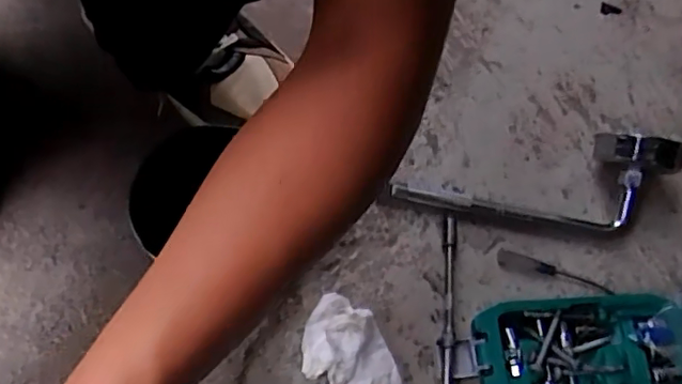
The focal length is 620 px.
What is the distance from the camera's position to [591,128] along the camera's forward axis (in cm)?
62.4

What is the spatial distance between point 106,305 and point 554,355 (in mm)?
371

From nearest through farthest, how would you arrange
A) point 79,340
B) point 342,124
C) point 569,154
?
point 342,124 < point 79,340 < point 569,154

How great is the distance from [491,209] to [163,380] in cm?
38.8

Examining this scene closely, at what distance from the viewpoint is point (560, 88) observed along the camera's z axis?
0.641m

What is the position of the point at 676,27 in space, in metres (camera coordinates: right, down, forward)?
(0.366, -0.180, 0.683)

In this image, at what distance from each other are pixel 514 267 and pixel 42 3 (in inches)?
21.09

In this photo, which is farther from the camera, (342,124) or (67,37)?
(67,37)

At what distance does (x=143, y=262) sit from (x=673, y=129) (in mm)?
536

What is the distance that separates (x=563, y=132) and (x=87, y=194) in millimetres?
460

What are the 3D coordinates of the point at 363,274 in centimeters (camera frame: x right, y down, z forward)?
(2.0, 7.3, 54.3)

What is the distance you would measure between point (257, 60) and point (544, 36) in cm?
31.6

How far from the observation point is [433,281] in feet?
1.797

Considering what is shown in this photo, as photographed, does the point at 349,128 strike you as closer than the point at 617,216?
Yes

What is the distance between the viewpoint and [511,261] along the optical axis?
56.5 cm

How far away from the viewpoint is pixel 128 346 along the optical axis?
10.31 inches

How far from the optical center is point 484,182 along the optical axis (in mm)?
598

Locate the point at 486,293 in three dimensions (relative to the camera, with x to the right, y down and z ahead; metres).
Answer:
(0.131, 0.091, 0.555)

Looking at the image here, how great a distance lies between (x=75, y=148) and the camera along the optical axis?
0.579 metres

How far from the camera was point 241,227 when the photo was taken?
10.89 inches

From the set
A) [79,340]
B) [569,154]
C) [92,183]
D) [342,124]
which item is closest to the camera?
[342,124]

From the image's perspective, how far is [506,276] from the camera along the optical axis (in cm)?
56.1

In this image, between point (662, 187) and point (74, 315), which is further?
point (662, 187)
